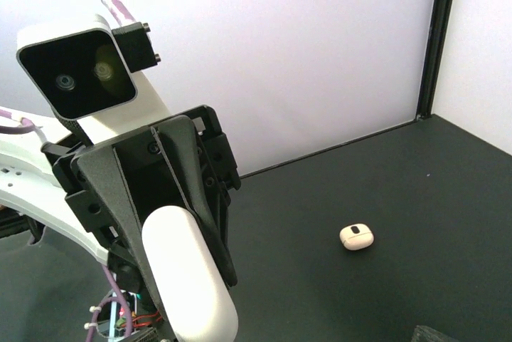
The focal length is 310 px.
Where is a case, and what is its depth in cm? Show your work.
Location: (185, 278)
Edges: (158, 288), (216, 267)
Size in the image = √((216 − 158)² + (288 − 267)²) = 62 px
Real size ≈ 2.3 cm
Distance from the camera = focal length × real size / size in the image = 310 × 2.3 / 62 = 11.5 cm
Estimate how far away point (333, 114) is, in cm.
81.0
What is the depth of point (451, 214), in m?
0.558
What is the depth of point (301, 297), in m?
0.469
